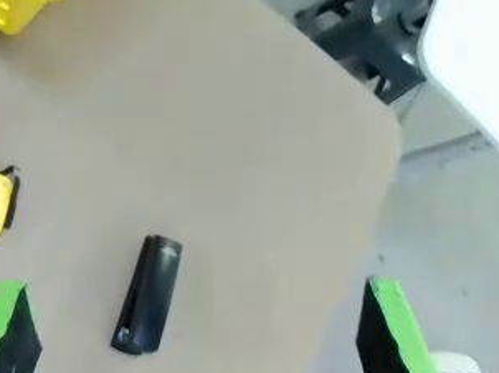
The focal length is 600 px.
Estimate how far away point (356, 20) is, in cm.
153.8
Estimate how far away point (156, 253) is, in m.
0.559
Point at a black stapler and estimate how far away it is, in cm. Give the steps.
Location: (144, 314)
Opposite edges: (129, 290), (169, 303)
Size in the image = √((169 − 129)² + (303 − 290)²) = 42 px
Actual size ≈ 4.0 cm
Distance from the camera = focal length × actual size ÷ size in the image = 600 × 4.0 ÷ 42 = 57.1 cm
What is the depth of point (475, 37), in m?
0.939
